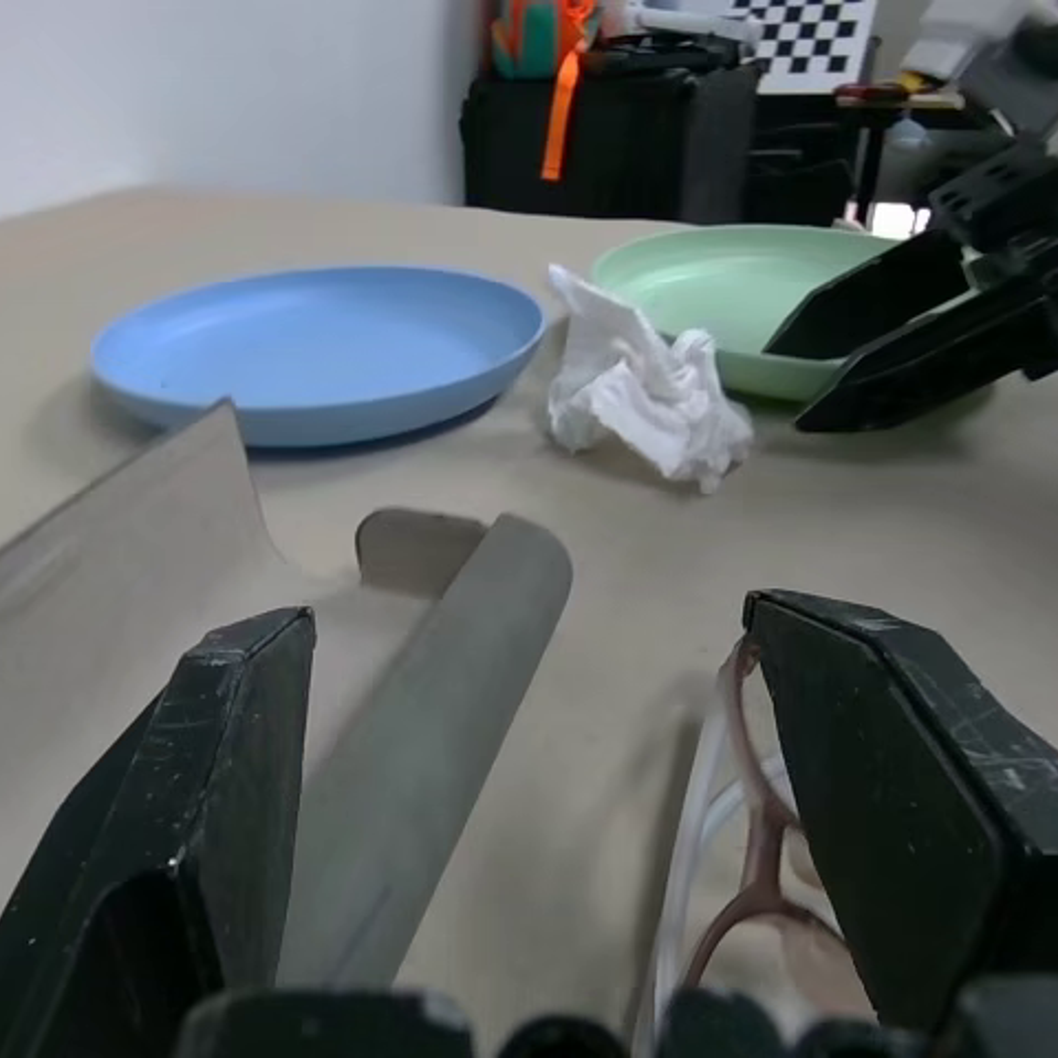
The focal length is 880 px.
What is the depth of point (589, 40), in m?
1.116
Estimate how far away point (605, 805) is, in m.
0.173
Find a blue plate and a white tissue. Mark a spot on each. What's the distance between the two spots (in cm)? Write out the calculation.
Blue plate: at (201, 351), depth ≈ 39.8 cm
White tissue: at (627, 384), depth ≈ 28.6 cm
Gap across the image ≈ 17.5 cm
Depth gap = 39.8 − 28.6 = 11.2 cm
Total distance = √(gap across the image² + depth gap²) = √(17.5² + 11.2²) = 20.8 cm
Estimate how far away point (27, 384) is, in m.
0.380
